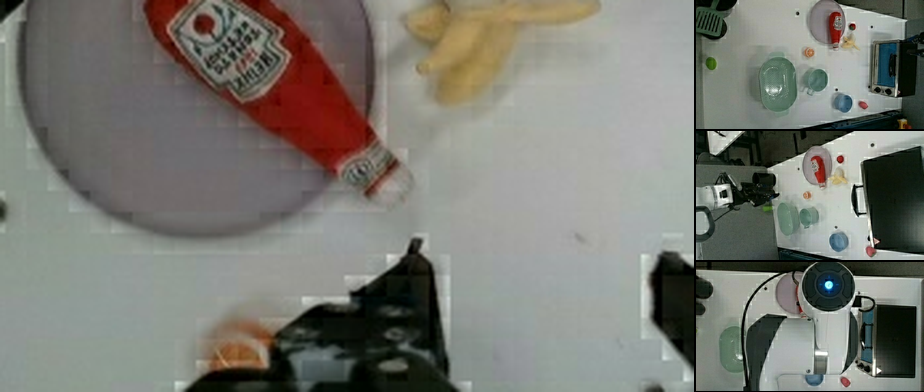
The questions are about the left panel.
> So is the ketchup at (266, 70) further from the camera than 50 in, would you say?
Nope
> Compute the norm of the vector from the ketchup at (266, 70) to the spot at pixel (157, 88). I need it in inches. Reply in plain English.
Around 3.6 in.
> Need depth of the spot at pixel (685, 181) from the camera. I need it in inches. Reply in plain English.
I'd estimate 22.6 in.
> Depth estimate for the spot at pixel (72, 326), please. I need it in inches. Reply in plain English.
About 23.2 in from the camera.
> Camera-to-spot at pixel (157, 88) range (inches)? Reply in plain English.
I'd say 22.1 in.
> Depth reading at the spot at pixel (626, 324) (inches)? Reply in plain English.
It's 22.8 in away.
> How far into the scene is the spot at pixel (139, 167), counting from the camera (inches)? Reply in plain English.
22.2 in, roughly.
